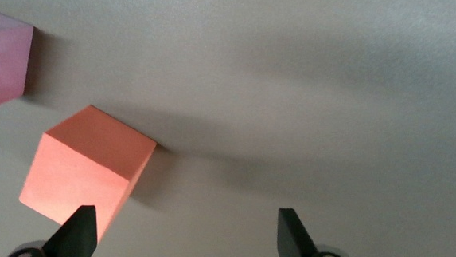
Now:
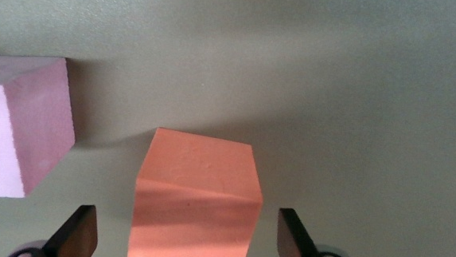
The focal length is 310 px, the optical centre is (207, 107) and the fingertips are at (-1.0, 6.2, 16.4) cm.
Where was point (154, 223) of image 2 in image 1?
[47, 172]
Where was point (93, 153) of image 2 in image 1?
[33, 107]
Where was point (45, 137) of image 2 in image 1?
out of view
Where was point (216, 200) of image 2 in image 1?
[96, 170]
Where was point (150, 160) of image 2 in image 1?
[63, 125]
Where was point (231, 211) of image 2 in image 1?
[105, 181]
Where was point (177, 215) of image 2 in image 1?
[66, 172]
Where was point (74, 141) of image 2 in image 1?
[22, 93]
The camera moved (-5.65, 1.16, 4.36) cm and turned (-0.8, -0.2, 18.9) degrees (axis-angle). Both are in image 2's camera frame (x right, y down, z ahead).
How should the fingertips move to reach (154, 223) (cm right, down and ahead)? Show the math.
Same point in image 1: (47, 172)
Lens distortion: small
Without the rotation = (47, 172) rotated by (0.8, 0.2, -18.9) degrees = (78, 215)
Parallax in x = 78 - 154 = -76 px
Pixels from centre = 78 - 207 = -129 px
Depth = (focal length × move right - pixels from centre × move ahead) / parallax = (310 × (-5.65) - (-129) × 4.36) / (-76) = (-1751.5 - (-562.44)) / (-76) = -1189.06 / (-76) = 15.6 cm
Right of the camera = (x - centre x) × depth / focal length = (154 - 207) × 15.6 / 310 = -2.7 cm
Down from the camera = (y - centre y) × depth / focal length = (223 - 107) × 15.6 / 310 = 5.8 cm
Offset = (right, down, depth) - fingertips = (-2.7, 5.8, 15.6) - (-1.0, 6.2, 16.4) = (-1.7, -0.4, -0.8) cm
If I closed now, would that point be between the fingertips? yes
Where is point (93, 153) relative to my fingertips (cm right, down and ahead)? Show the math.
Same point in image 1: (33, 107)
Lens distortion: small
Without the rotation = (33, 107) rotated by (0.8, 0.2, -18.9) degrees = (43, 159)
Parallax in x = 43 - 93 = -50 px
Pixels from centre = 43 - 207 = -164 px
Depth = (focal length × move right - pixels from centre × move ahead) / parallax = (310 × (-5.65) - (-164) × 4.36) / (-50) = (-1751.5 - (-715.04)) / (-50) = -1036.46 / (-50) = 20.7 cm
Right of the camera = (x - centre x) × depth / focal length = (93 - 207) × 20.7 / 310 = -7.6 cm
Down from the camera = (y - centre y) × depth / focal length = (153 - 107) × 20.7 / 310 = 3.1 cm
Offset = (right, down, depth) - fingertips = (-7.6, 3.1, 20.7) - (-1.0, 6.2, 16.4) = (-6.6, -3.1, 4.3) cm
If I closed now, would that point be between the fingertips? no
